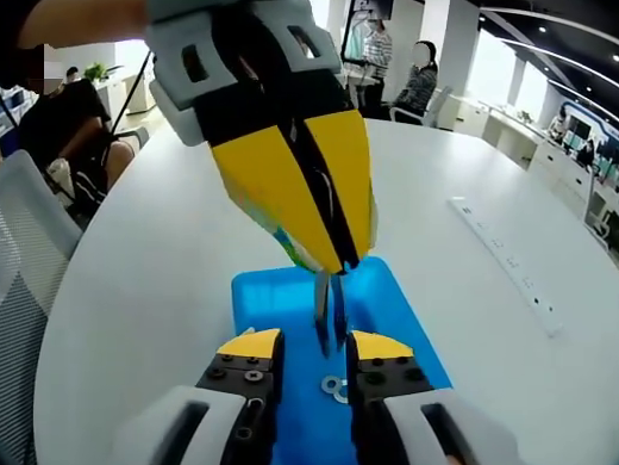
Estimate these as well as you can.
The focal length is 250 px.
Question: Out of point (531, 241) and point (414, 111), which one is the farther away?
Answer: point (414, 111)

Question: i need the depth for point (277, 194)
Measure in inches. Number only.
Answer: 2.7

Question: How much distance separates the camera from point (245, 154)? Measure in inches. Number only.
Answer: 2.7

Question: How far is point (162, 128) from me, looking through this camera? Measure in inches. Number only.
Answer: 20.8

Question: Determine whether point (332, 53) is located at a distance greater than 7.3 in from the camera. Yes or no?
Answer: No.

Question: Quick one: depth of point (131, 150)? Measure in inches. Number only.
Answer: 24.1

